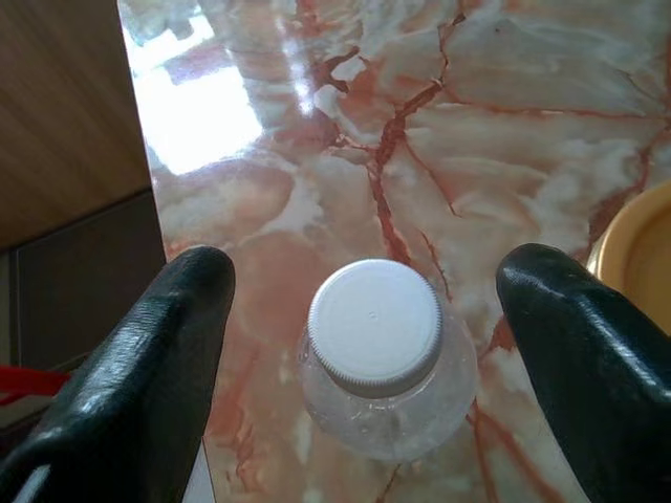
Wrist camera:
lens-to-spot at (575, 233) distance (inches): 9
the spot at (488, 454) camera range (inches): 7
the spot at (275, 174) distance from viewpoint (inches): 11
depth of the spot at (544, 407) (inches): 3
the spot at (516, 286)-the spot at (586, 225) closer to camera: spot at (516, 286)
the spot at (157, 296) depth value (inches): 3
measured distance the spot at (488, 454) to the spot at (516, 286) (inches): 5
